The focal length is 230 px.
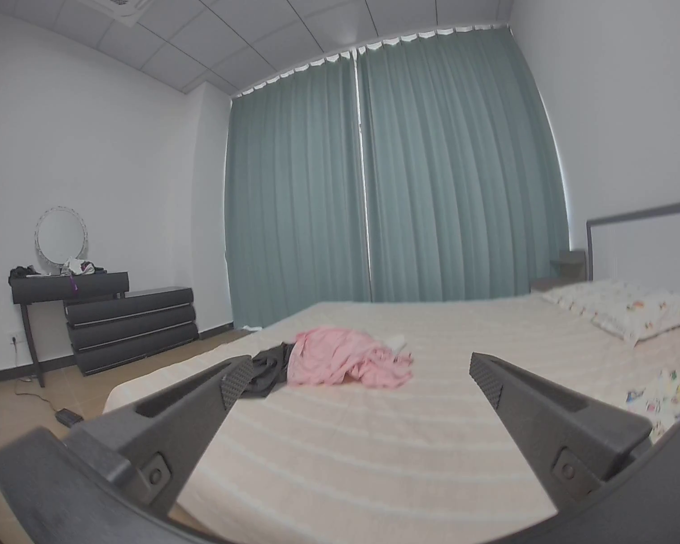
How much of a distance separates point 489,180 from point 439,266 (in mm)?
798

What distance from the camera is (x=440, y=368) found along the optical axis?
0.66 metres

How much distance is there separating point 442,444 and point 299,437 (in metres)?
0.28

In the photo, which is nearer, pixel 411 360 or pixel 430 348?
pixel 411 360

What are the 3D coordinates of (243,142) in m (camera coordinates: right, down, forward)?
(-1.152, -1.457, 2.346)

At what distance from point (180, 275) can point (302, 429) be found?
2379 mm

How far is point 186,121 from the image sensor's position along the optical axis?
210.4cm

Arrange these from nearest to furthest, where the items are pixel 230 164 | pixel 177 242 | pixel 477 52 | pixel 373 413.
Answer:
pixel 373 413 → pixel 477 52 → pixel 177 242 → pixel 230 164

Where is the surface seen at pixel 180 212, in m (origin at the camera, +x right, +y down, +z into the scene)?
(-1.694, -0.581, 2.149)

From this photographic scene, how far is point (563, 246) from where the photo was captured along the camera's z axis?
4.412 feet

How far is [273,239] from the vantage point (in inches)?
87.95

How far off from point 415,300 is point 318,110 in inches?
78.66

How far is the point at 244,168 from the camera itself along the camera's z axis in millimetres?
2346

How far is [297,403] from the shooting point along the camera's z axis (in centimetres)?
56.8

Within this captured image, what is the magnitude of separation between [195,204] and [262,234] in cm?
78.6

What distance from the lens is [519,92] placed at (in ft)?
4.12

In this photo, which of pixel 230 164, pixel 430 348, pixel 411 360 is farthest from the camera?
pixel 230 164

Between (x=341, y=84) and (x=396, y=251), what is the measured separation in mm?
1719

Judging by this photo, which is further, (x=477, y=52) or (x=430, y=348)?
(x=477, y=52)

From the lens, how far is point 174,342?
192.5cm

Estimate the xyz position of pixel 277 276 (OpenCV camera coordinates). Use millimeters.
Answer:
(-613, 51, 2254)

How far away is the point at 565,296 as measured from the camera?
867 mm

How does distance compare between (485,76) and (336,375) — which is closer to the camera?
(336,375)
